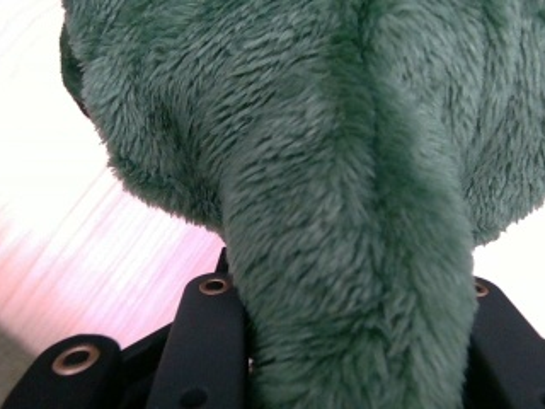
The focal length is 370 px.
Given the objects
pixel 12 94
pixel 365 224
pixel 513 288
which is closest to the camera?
pixel 365 224

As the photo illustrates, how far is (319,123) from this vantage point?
0.063m

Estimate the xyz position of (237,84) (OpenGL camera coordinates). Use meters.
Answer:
(-0.006, 0.022, -0.068)

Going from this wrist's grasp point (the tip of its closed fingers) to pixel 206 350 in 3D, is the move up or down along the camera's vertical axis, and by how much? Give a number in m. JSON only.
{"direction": "down", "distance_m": 0.017}

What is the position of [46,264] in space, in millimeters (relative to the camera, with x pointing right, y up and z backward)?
(-154, -41, -257)

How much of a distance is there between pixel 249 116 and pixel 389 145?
0.026 metres

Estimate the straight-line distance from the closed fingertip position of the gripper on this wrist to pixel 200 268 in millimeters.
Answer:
158

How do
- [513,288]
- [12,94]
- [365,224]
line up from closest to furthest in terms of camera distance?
1. [365,224]
2. [513,288]
3. [12,94]

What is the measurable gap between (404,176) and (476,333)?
3.1cm

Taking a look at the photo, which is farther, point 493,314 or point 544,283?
point 544,283

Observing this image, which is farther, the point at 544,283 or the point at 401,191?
the point at 544,283

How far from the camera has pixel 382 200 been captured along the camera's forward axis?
0.061 m

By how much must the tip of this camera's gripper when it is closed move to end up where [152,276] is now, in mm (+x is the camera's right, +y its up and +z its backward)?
(-95, -41, -140)

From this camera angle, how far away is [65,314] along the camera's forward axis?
245mm

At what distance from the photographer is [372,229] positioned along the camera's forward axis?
6.0 centimetres

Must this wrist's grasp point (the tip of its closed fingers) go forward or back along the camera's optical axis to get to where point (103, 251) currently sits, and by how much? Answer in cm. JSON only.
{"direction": "forward", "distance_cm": 14.6}

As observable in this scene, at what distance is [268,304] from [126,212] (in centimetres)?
22.7

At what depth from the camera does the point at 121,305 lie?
9.71 inches

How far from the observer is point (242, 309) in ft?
0.244

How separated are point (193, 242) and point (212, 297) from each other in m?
0.186

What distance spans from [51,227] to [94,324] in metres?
0.077

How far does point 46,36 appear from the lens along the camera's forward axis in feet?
1.067

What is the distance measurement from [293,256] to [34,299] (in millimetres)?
251

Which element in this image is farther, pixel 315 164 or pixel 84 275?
pixel 84 275

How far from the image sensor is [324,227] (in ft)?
0.201

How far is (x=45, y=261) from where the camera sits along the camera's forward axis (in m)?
0.258

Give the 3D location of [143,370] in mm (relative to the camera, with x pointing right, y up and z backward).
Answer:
(-25, -33, -74)
